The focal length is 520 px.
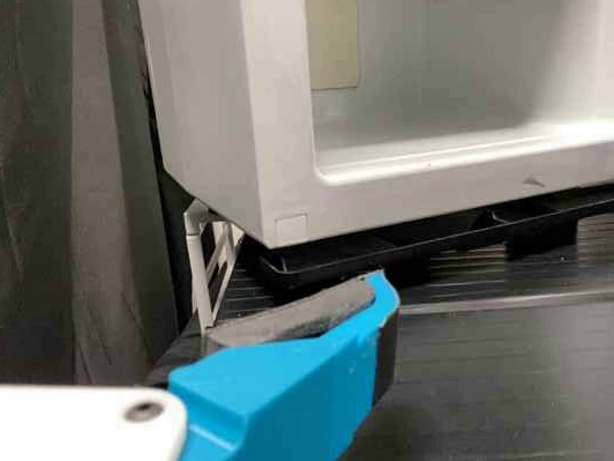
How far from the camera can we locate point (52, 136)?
627 mm

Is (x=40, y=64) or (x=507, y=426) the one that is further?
(x=40, y=64)

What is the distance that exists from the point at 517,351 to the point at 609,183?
0.838 feet

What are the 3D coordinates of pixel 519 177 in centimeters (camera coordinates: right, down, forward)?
(15.5, -3.9, 37.7)

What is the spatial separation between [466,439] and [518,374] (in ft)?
0.171

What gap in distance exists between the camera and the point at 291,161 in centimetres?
29.9

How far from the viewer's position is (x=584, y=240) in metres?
0.394

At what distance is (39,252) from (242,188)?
1.482 ft

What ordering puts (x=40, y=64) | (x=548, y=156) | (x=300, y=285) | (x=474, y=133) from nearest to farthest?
(x=300, y=285) → (x=548, y=156) → (x=474, y=133) → (x=40, y=64)

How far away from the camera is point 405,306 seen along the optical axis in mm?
305

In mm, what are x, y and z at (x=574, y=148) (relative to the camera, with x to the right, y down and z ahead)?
(205, -63, 397)

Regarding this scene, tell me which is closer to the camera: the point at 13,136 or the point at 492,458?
the point at 492,458

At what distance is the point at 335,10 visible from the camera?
60.2 cm

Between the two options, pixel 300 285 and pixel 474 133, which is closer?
pixel 300 285

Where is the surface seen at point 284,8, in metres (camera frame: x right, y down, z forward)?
(-0.012, -0.118, 0.275)

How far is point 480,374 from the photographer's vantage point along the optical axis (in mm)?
234

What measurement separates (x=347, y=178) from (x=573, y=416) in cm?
17.5

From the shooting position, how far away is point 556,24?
0.471m

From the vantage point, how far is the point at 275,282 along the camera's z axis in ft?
1.013

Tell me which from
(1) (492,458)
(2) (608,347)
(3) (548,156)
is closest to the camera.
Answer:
(1) (492,458)

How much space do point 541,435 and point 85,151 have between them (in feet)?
1.920

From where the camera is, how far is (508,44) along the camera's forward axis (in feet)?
1.751

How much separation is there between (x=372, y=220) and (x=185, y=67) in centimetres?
18.2
